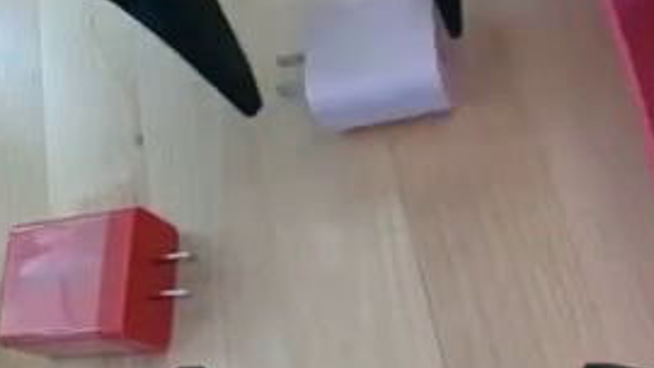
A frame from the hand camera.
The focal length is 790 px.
Tell me which of the spot at 417,250 and the spot at 161,117 is more distant from the lens. Format: JSON
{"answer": "spot at 161,117"}
what is distance between the spot at 417,250 and the spot at 151,122
(in m) No need to be exact. Format: JSON
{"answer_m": 0.13}
What's farther from the viewpoint: the spot at 151,122 or the spot at 643,233? Format: JSON
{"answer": "spot at 151,122"}
Depth of the spot at 27,250 minus depth of the spot at 524,226? (in m) No need to be exact. Format: JSON
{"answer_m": 0.04}
The spot at 572,139 is how far from the camera? (in m) No need to be exact. Format: JSON
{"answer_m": 0.24}
